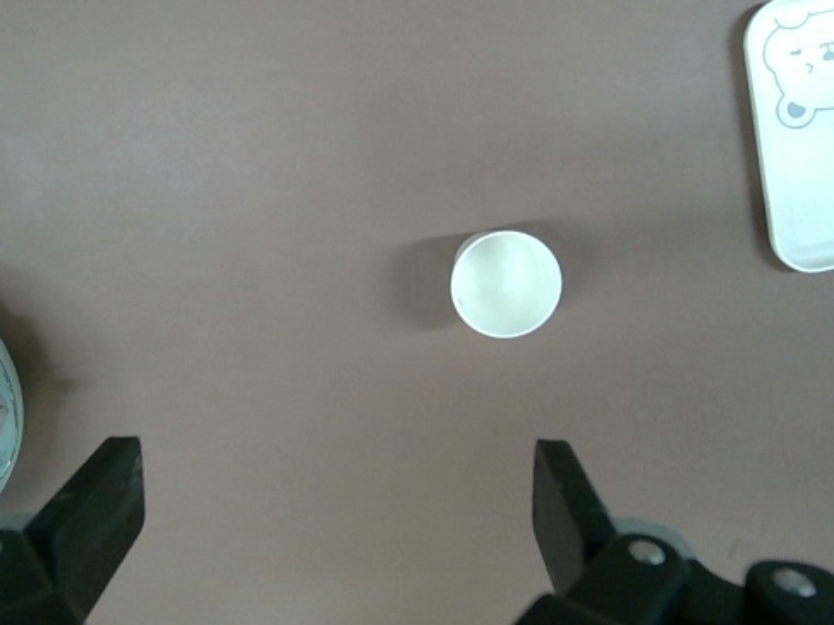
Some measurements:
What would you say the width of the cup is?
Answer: 0.083m.
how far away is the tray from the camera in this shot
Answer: 0.524m.
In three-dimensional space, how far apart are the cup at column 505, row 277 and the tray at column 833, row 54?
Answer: 0.319m.
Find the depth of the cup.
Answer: 0.501m.
